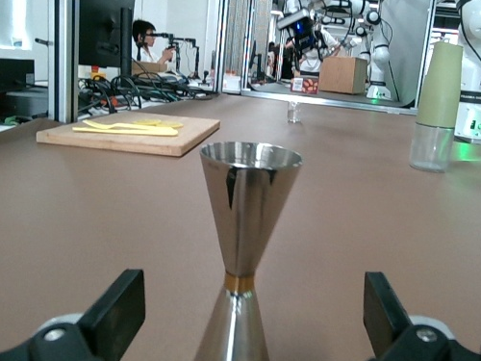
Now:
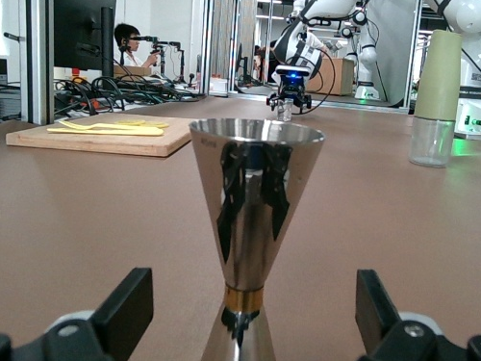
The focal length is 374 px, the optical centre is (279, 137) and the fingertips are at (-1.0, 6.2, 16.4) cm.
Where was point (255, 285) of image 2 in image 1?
[247, 272]
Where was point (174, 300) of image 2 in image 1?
[185, 286]
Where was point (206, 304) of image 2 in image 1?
[211, 288]
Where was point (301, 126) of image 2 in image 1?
[287, 149]
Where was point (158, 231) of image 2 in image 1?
[172, 226]
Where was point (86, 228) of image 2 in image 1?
[109, 222]
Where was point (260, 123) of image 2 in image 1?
[255, 146]
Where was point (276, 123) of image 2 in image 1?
[268, 146]
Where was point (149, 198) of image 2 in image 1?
[165, 196]
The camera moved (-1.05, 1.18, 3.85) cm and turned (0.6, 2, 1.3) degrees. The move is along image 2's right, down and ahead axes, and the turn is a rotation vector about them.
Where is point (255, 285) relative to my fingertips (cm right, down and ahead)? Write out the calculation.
In image 1: (247, 272)
Lens distortion: small
With the camera's turn undone = (247, 272) rotated by (-0.6, -2, -1.3) degrees = (237, 278)
Disparity in x = 237 - 255 = -18 px
Pixels from centre = 237 - 279 = -42 px
Depth = (focal length · move right - pixels from centre · move ahead) / disparity = (374 · (-1.05) - (-42) · 3.85) / (-18) = (-392.7 - (-161.7)) / (-18) = -231 / (-18) = 12.8 cm
Right of the camera = (x - centre x) · depth / focal length = (255 - 279) · 12.8 / 374 = -0.8 cm
Down from the camera = (y - centre y) · depth / focal length = (285 - 137) · 12.8 / 374 = 5.1 cm
Offset = (right, down, depth) - fingertips = (-0.8, 5.1, 12.8) - (-1.0, 6.2, 16.4) = (0.2, -1.1, -3.6) cm
Is that point where the fingertips would close? maybe
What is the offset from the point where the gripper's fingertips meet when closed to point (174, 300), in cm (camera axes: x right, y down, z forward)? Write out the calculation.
In image 1: (185, 286)
Lens distortion: small
With the camera's turn undone = (185, 286) rotated by (-0.6, -2, -1.3) degrees = (174, 294)
Disparity in y = 294 - 300 = -6 px, too small to triangulate
Depth by eye ≈ 21.3 cm
Right of the camera = (x - centre x) · depth / focal length = (174 - 279) · 21.3 / 374 = -6.0 cm
Down from the camera = (y - centre y) · depth / focal length = (300 - 137) · 21.3 / 374 = 9.3 cm
Offset = (right, down, depth) - fingertips = (-6.0, 9.3, 21.3) - (-1.0, 6.2, 16.4) = (-5.0, 3.1, 4.9) cm
Is that point where the fingertips would close? no
